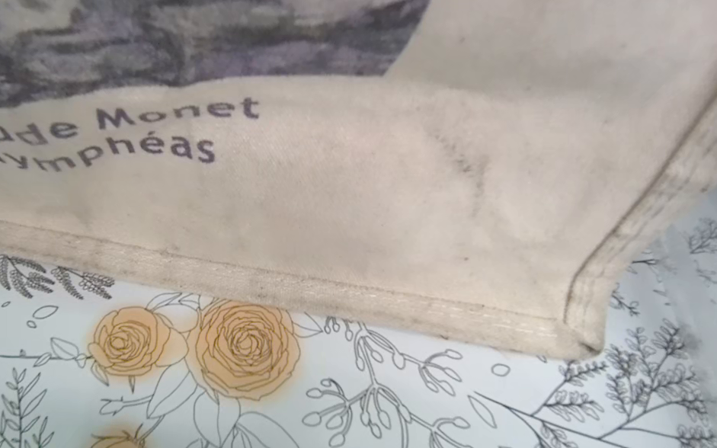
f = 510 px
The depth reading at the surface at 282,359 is eighteen centimetres.
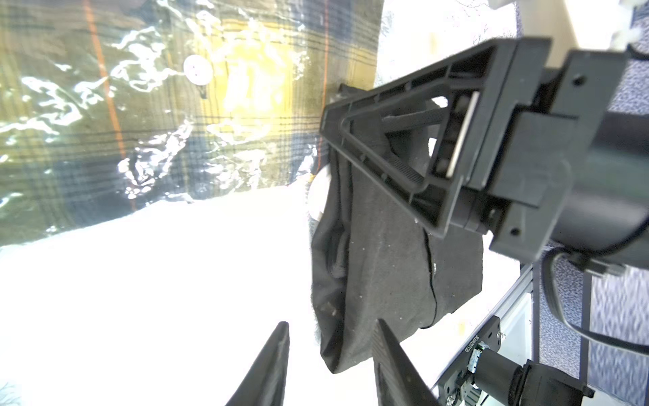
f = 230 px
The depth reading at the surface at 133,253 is fourteen centimetres.
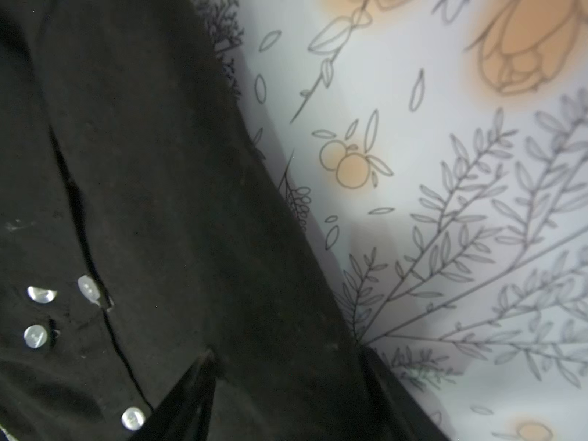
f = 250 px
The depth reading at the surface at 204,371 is eight centimetres.
